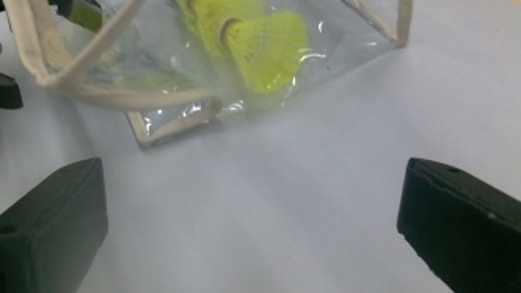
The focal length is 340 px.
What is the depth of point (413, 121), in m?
0.26
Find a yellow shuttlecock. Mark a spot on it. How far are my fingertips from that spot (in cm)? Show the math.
Where the fingertips would meet: at (247, 176), depth: about 11.2 cm
Yellow shuttlecock: at (265, 41), depth: about 28.9 cm
Ahead = object depth - fingertip depth = 28.9 - 11.2 = 17.7 cm
Right of the fingertips: about 3.0 cm
Down from the fingertips: about -10.2 cm
Distance = sqrt(ahead^2 + right^2 + down^2) = sqrt(17.7^2 + 3.0^2 + (-10.2)^2) = 20.6 cm
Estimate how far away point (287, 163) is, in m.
0.25
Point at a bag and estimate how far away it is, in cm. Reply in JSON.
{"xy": [182, 44], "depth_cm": 33.1}
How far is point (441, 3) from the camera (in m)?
0.32
